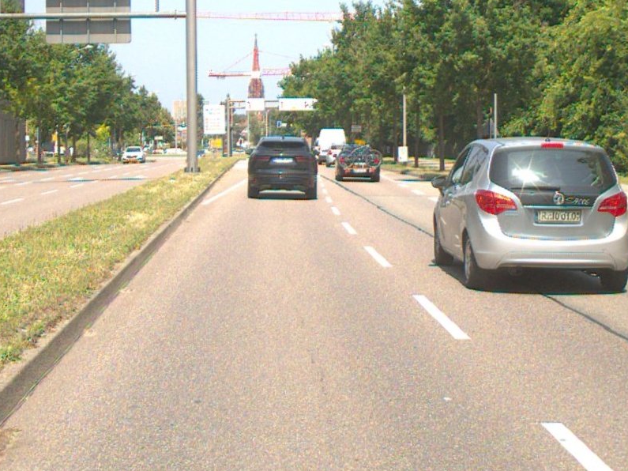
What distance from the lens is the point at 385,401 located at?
7.60 meters

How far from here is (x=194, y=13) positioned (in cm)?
4860

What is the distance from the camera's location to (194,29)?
48665 mm

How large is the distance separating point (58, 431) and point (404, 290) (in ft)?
22.8

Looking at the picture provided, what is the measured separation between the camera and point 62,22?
48.6 meters

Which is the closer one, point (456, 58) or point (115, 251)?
point (115, 251)

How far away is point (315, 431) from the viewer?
6.92 meters

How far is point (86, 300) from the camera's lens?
1068 centimetres

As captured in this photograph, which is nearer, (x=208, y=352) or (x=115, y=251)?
(x=208, y=352)

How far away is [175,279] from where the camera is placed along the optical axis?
1412cm

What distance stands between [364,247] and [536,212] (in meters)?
6.05

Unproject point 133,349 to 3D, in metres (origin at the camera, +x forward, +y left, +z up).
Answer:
(9.45, 1.34, -0.80)

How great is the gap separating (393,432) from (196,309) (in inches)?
196

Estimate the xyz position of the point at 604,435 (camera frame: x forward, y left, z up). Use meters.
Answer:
(6.87, -1.53, -1.00)

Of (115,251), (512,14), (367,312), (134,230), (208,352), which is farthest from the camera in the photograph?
(512,14)

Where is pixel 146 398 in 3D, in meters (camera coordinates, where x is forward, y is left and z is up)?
(7.72, 1.01, -0.93)

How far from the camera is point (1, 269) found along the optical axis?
12280mm

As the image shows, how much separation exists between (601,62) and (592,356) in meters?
55.8

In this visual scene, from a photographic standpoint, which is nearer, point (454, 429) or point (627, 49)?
point (454, 429)

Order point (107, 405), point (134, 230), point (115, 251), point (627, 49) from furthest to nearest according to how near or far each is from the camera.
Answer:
point (627, 49), point (134, 230), point (115, 251), point (107, 405)

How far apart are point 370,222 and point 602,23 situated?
131 ft

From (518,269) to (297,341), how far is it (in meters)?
3.85

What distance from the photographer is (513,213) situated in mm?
12989
